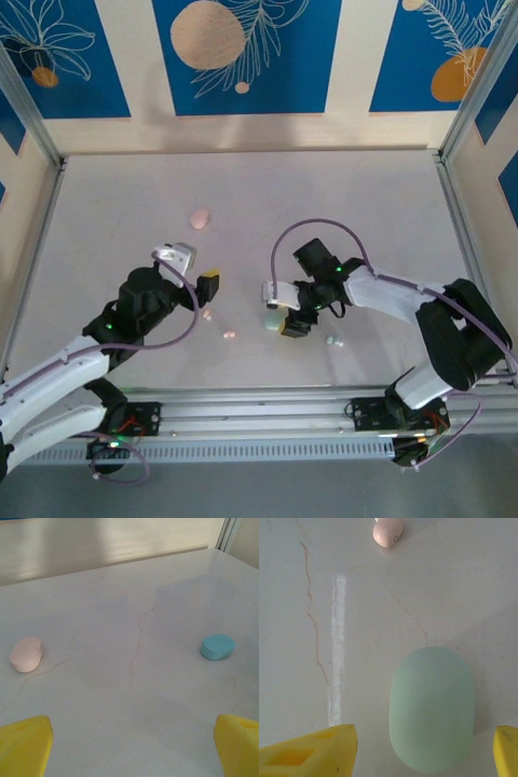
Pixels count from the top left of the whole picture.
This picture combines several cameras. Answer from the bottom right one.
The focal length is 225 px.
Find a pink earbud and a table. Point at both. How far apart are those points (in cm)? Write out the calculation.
Pink earbud: pixel (388, 531), depth ≈ 13.5 cm
Table: pixel (514, 592), depth ≈ 13.5 cm
Gap across the image ≈ 8.5 cm
Depth gap = 13.5 - 13.5 = 0.0 cm
Total distance = sqrt(gap across the image^2 + depth gap^2) = sqrt(8.5^2 + 0.0^2) = 8.5 cm
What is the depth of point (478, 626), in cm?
13.4
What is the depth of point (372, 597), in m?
0.139
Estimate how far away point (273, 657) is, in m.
0.137
